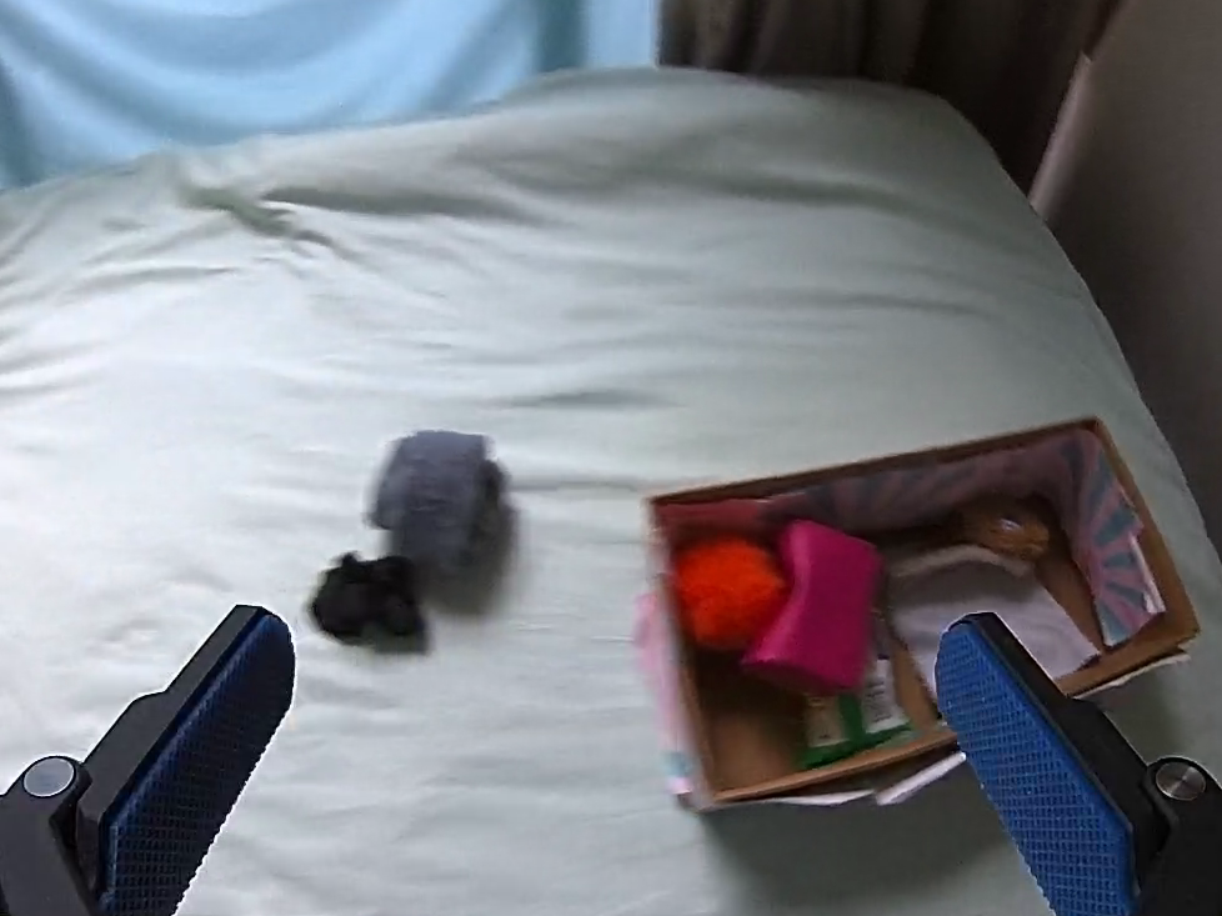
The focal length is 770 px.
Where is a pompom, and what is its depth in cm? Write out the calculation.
Pixel: (731, 589)
Opposite edges: (730, 536), (730, 650)
Apparent span = 650 - 536 = 114 px
True span: about 6.6 cm
Depth = focal length * true span / apparent span = 770 * 6.6 / 114 = 44.6 cm
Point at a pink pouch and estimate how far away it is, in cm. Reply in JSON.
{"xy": [815, 645], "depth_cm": 39.6}
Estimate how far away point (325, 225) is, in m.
0.687
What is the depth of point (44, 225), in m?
0.719
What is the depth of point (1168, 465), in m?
0.526
